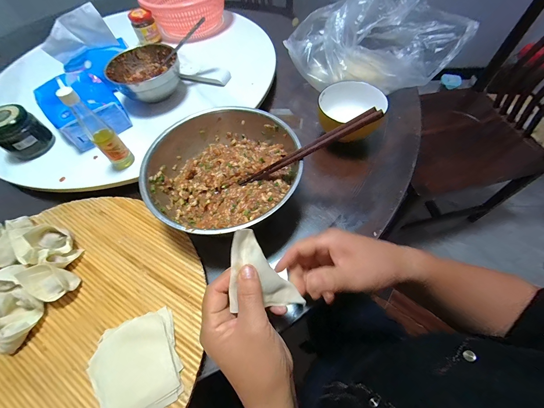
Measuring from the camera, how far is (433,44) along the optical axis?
1.733ft

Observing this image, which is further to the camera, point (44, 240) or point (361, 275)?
point (44, 240)

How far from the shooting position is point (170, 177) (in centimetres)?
39.1

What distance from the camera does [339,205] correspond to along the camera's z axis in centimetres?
38.9

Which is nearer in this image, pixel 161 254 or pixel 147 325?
pixel 147 325

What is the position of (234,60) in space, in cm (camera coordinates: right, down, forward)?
(-8.4, -32.3, 55.0)

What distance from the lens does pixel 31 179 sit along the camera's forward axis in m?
0.419

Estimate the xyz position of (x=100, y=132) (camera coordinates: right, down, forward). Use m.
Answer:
(-0.258, -0.108, 0.368)

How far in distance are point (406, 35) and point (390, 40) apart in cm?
3.3

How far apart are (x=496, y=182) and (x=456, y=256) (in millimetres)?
374

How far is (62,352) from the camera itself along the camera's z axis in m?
0.294

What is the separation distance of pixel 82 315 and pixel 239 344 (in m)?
0.247

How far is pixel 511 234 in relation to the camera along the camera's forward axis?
113.2 cm

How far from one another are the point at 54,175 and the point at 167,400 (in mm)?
401

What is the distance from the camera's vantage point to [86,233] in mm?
374

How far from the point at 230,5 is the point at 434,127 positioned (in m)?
1.202

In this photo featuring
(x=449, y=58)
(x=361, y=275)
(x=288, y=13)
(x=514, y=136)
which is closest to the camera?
(x=361, y=275)

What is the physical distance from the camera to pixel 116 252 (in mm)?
355

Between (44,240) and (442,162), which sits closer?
(44,240)

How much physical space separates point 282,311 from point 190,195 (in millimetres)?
230

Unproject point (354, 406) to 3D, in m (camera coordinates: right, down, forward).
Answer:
(0.104, 0.255, 0.308)

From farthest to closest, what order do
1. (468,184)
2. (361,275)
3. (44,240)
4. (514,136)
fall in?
(468,184) → (514,136) → (44,240) → (361,275)

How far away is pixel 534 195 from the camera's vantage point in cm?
117.4
